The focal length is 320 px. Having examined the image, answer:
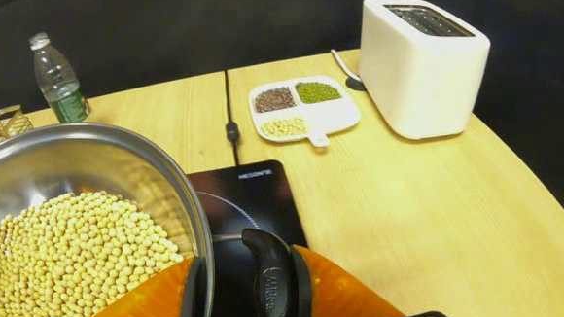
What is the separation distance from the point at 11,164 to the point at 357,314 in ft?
0.93

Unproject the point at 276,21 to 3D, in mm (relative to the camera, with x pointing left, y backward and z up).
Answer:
(4, -590, 319)

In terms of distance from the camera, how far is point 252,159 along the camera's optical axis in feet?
1.29

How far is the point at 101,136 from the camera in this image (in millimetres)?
201

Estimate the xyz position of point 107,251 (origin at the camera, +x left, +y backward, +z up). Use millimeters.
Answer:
(119, -187, -79)

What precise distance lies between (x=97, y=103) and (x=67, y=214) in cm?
42.2

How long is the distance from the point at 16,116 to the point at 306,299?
0.54 metres

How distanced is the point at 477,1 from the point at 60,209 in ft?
3.17

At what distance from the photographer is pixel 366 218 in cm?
31.3

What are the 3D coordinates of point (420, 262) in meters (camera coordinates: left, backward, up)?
(-0.136, -0.265, -0.116)

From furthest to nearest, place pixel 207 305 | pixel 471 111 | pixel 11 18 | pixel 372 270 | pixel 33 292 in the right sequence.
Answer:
pixel 11 18 > pixel 471 111 > pixel 372 270 > pixel 33 292 > pixel 207 305

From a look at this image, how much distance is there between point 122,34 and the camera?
1.742ft

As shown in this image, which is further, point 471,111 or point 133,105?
point 133,105

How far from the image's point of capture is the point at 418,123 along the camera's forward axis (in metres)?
0.36

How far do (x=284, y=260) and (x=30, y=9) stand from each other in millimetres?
717

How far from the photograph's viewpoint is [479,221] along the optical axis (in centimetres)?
28.6

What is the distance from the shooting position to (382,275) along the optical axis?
26.1 cm

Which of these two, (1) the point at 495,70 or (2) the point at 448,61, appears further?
(1) the point at 495,70

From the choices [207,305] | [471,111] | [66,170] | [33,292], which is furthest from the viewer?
[471,111]

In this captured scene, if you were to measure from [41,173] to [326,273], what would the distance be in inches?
9.63

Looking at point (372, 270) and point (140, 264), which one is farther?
point (372, 270)

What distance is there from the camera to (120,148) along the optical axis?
19.8cm

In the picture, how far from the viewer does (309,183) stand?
357 mm
